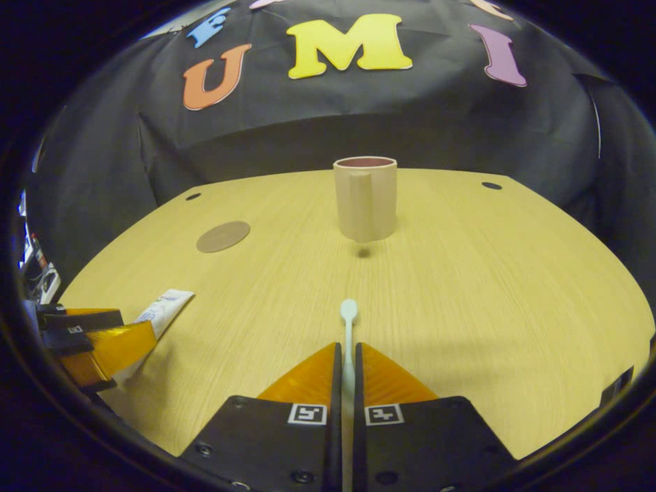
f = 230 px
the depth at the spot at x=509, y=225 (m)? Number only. 0.260
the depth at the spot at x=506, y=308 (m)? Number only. 0.146
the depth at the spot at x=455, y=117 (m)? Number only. 0.427
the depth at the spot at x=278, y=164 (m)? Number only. 0.619
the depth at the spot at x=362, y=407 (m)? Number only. 0.070
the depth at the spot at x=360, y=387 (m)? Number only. 0.086
